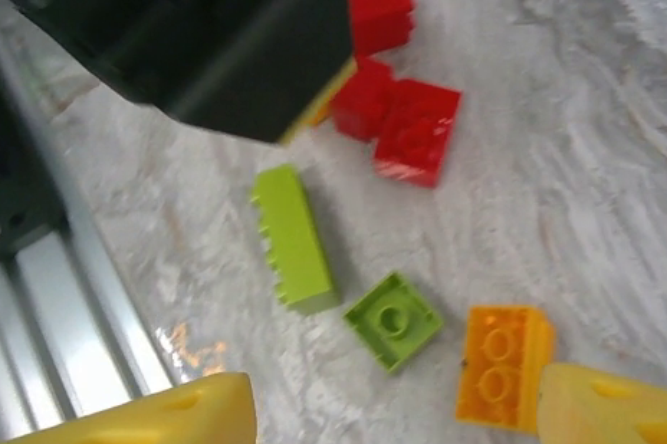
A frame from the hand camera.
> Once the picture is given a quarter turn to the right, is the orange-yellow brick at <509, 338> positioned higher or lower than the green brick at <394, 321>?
Lower
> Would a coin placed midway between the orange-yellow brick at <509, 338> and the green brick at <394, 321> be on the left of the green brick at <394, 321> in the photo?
No
